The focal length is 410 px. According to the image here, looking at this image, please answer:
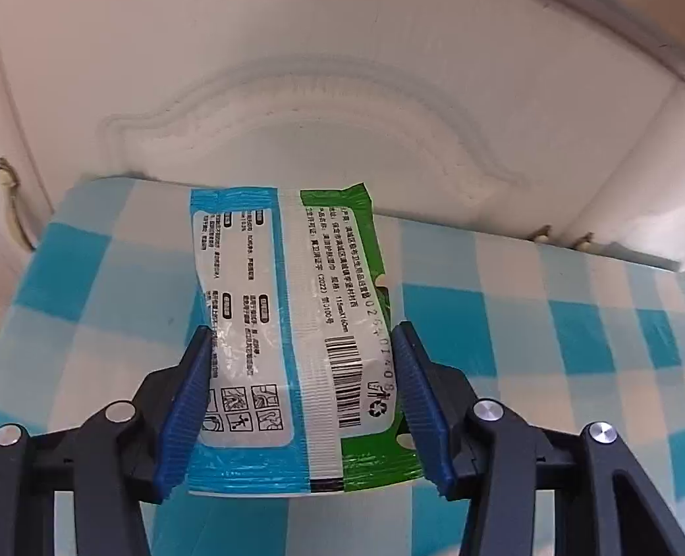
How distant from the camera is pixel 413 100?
0.650 ft

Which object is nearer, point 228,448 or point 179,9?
point 228,448

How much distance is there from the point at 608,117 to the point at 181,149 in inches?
10.69

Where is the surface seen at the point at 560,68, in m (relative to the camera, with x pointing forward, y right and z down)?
(0.177, 0.124, -0.110)

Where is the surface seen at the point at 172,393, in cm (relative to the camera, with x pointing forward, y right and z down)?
(8.4, -3.8, 2.8)

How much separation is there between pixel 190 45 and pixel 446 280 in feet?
0.662

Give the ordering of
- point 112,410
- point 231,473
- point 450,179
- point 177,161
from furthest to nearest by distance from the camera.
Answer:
1. point 450,179
2. point 177,161
3. point 231,473
4. point 112,410

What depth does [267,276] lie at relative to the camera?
0.128 m

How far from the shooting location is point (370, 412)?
11.3 cm

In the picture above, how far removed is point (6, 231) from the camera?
27.5 centimetres

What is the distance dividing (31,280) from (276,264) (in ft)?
0.528

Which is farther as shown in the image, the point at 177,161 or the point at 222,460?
the point at 177,161

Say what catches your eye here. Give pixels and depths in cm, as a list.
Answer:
- blue-checked tablecloth (541, 328): 25.2 cm

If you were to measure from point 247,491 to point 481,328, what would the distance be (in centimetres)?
17.9

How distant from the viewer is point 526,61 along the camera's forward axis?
175 millimetres

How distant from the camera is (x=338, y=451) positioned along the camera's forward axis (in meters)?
0.108

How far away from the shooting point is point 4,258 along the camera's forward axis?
0.312 m

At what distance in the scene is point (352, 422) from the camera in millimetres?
111
